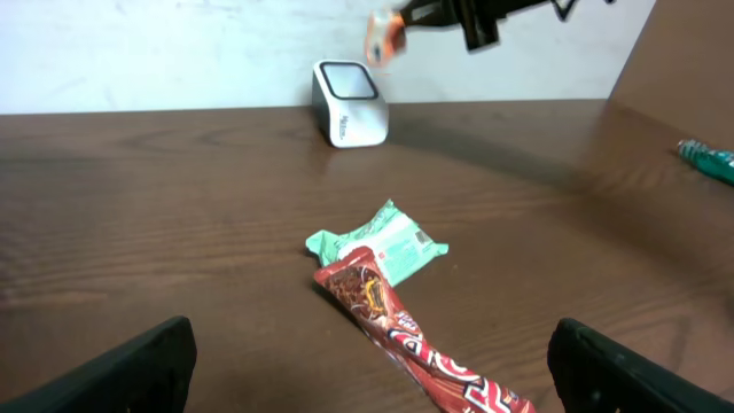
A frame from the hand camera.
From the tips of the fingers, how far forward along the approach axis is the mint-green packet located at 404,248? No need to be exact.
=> I'd say 0.22 m.
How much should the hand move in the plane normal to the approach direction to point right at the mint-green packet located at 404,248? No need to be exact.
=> Shift 0.03 m right and 0.11 m down.
